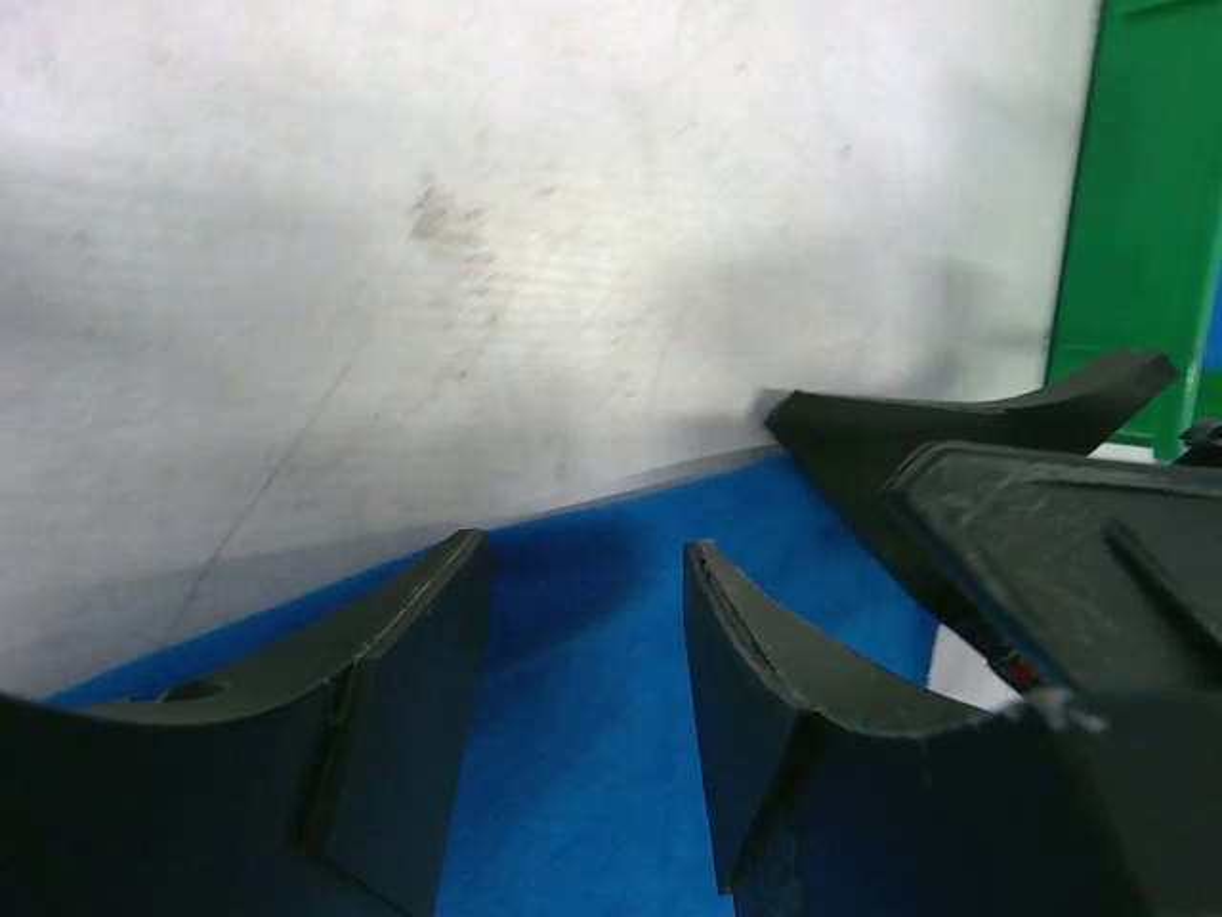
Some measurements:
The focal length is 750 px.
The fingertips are 2.0 cm off the table.
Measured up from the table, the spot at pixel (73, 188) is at 0.0 cm.
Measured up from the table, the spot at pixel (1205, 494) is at 10.6 cm.
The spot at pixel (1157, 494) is 9.9 cm above the table.
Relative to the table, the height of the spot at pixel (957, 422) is 3.9 cm.
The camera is 12.8 cm above the table.
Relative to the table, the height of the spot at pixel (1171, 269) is 4.9 cm.
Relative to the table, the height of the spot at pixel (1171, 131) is 3.9 cm.
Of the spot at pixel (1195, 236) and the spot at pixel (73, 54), the spot at pixel (1195, 236) is higher.
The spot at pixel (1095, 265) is 1.7 cm above the table.
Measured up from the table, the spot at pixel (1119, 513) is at 9.5 cm.
